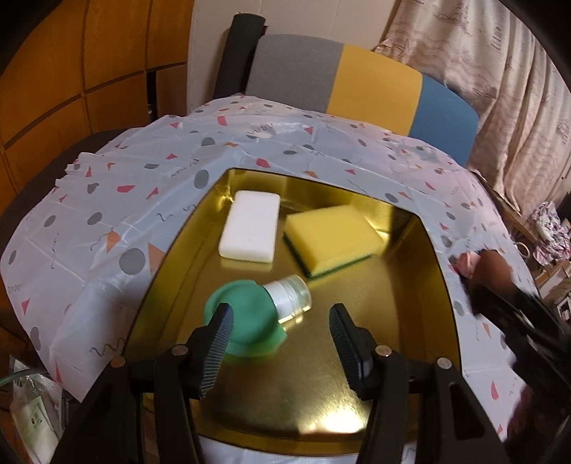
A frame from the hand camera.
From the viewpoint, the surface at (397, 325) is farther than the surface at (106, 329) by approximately 0.057 m.
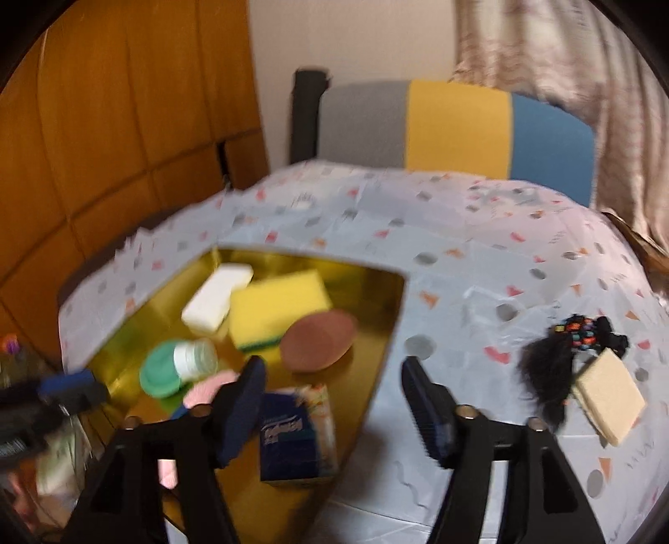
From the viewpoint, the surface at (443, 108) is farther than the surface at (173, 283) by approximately 0.376 m.
